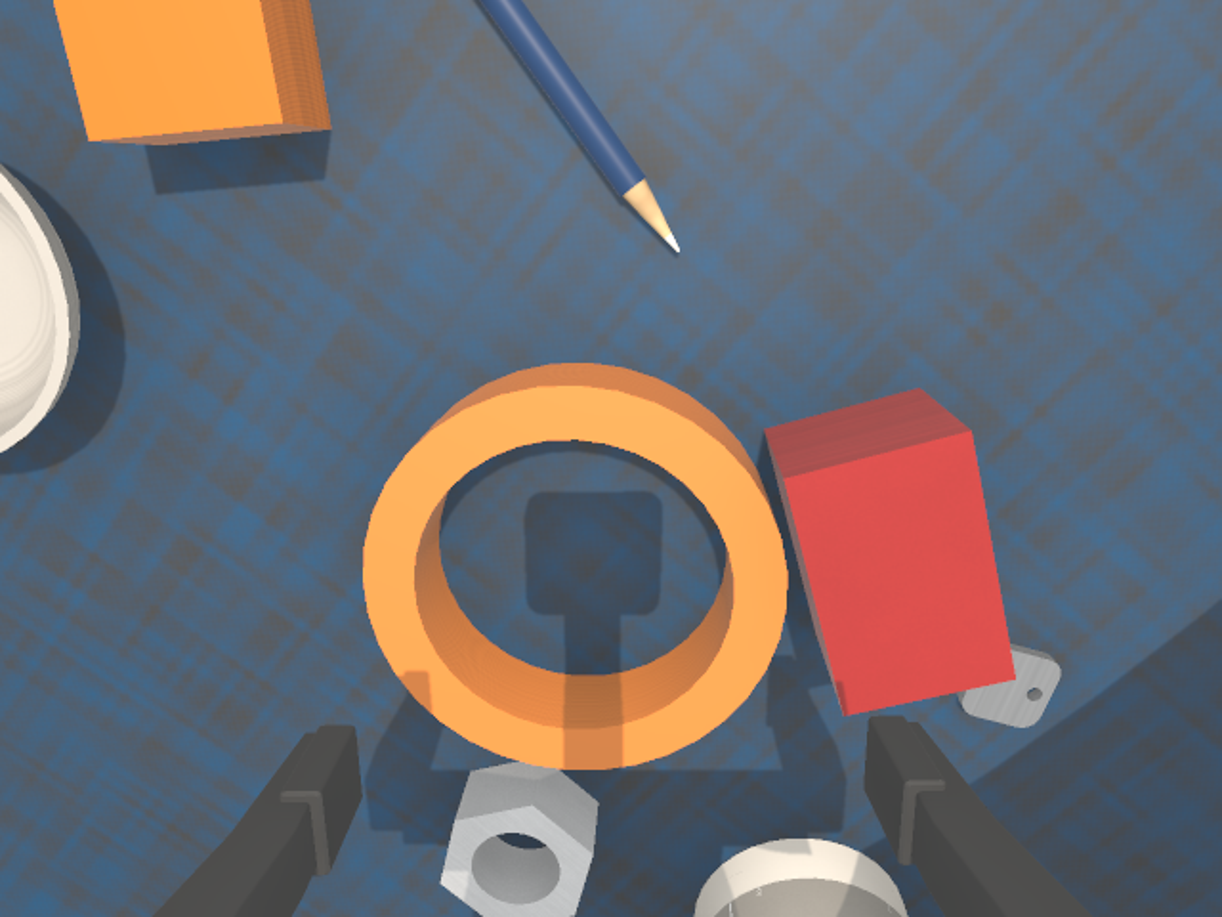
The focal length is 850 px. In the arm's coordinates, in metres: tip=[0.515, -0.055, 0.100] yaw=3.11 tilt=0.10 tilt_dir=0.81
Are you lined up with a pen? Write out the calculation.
Pen: pixel (577, 109)
Spot straight below the gripper: (630, 550)
Offset right in the image ≈ -0.010 m
Offset up in the image ≈ 0.107 m
Image right, in the arm's axes = (cos(yaw), sin(yaw)) = (cos(3.11), sin(3.11)) = (-1.000, 0.032)
Image up, in the arm's axes = (-sin(yaw), cos(yaw)) = (-0.032, -1.000)
Move = offset right × image right + offset up × image up = -0.010 × (-1.000, 0.032) + 0.107 × (-0.032, -1.000) = (0.007, -0.107) m
Target = tip + move = (0.515, -0.055) + (0.007, -0.107) = (0.522, -0.162) m
Distance to move = √(0.007² + (-0.107)²) = 0.107 m
Lined up (within 0.02 m)? 0.107 ≥ 0.02, so no
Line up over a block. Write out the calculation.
Block: pixel (894, 551)
Spot straight below the gripper: (630, 550)
Offset right in the image ≈ 0.056 m
Offset up in the image ≈ 0.017 m
Image right, in the arm's axes = (cos(yaw), sin(yaw)) = (cos(3.11), sin(3.11)) = (-1.000, 0.032)
Image up, in the arm's axes = (-sin(yaw), cos(yaw)) = (-0.032, -1.000)
Move = offset right × image right + offset up × image up = 0.056 × (-1.000, 0.032) + 0.017 × (-0.032, -1.000) = (-0.057, -0.015) m
Target = tip + move = (0.515, -0.055) + (-0.057, -0.015) = (0.458, -0.070) m
Distance to move = √((-0.057)² + (-0.015)²) = 0.059 m
Lined up to begin with (within 0.02 m)? 0.059 ≥ 0.02, so no
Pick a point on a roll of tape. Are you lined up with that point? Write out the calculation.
Roll of tape: pixel (535, 696)
Spot straight below the gripper: (630, 550)
Offset right in the image ≈ -0.025 m
Offset up in the image ≈ -0.036 m
Image right, in the arm's axes = (cos(yaw), sin(yaw)) = (cos(3.11), sin(3.11)) = (-1.000, 0.032)
Image up, in the arm's axes = (-sin(yaw), cos(yaw)) = (-0.032, -1.000)
Move = offset right × image right + offset up × image up = -0.025 × (-1.000, 0.032) + (-0.036) × (-0.032, -1.000) = (0.026, 0.035) m
Target = tip + move = (0.515, -0.055) + (0.026, 0.035) = (0.541, -0.020) m
Distance to move = √(0.026² + 0.035²) = 0.044 m
Lined up (within 0.02 m)? 0.044 ≥ 0.02, so no
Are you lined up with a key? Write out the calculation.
Key: pixel (1014, 694)
Spot straight below the gripper: (630, 550)
Offset right in the image ≈ 0.101 m
Offset up in the image ≈ -0.039 m
Image right, in the arm's axes = (cos(yaw), sin(yaw)) = (cos(3.11), sin(3.11)) = (-1.000, 0.032)
Image up, in the arm's axes = (-sin(yaw), cos(yaw)) = (-0.032, -1.000)
Move = offset right × image right + offset up × image up = 0.101 × (-1.000, 0.032) + (-0.039) × (-0.032, -1.000) = (-0.100, 0.042) m
Target = tip + move = (0.515, -0.055) + (-0.100, 0.042) = (0.415, -0.013) m
Distance to move = √((-0.100)² + 0.042²) = 0.108 m
Lined up (within 0.02 m)? 0.108 ≥ 0.02, so no
